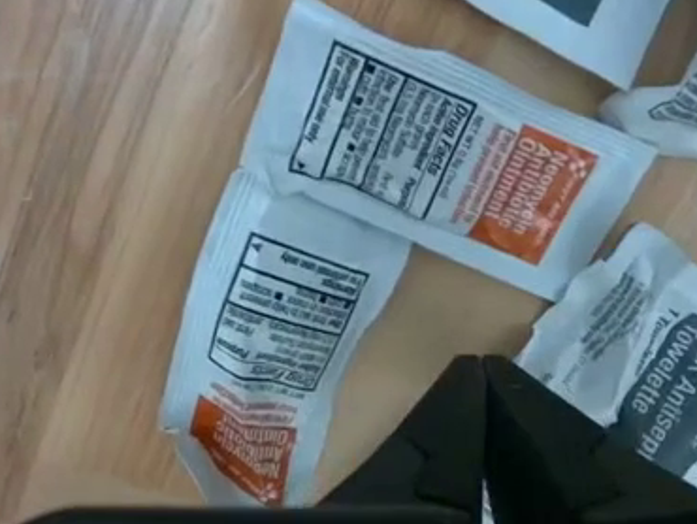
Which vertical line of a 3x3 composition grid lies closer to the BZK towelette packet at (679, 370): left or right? right
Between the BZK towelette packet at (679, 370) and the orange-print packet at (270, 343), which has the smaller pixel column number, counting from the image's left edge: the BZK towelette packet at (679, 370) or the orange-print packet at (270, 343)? the orange-print packet
